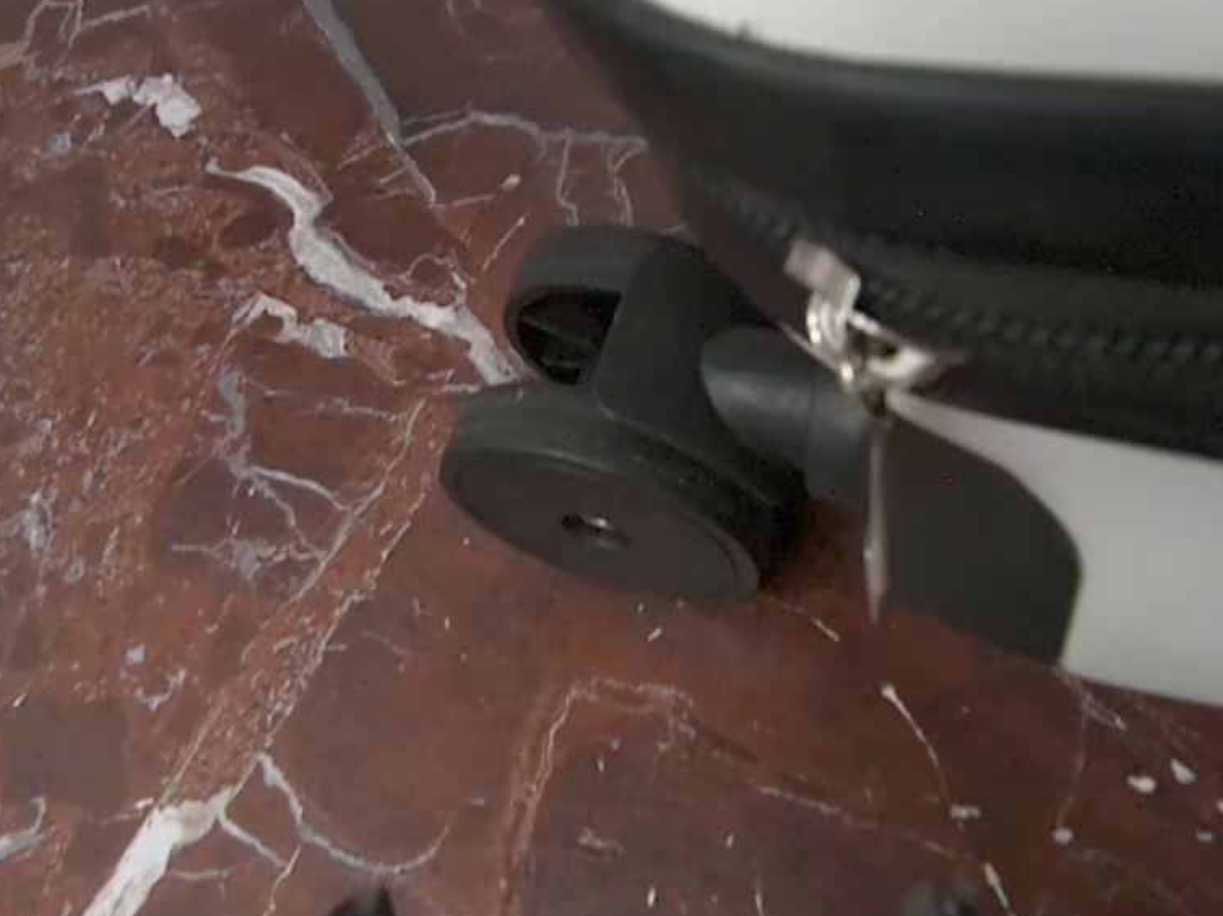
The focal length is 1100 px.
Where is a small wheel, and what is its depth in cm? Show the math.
Location: (566, 483)
Endpoints: (455, 424), (763, 576)
Apparent size = √((763 - 455)² + (576 - 424)²) = 343 px
Actual size ≈ 5.4 cm
Distance = focal length · actual size / apparent size = 1100 · 5.4 / 343 = 17.3 cm
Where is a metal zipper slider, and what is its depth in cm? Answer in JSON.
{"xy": [879, 367], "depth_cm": 8.8}
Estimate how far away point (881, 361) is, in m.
0.087
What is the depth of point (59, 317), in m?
0.298
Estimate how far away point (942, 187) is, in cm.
7.4
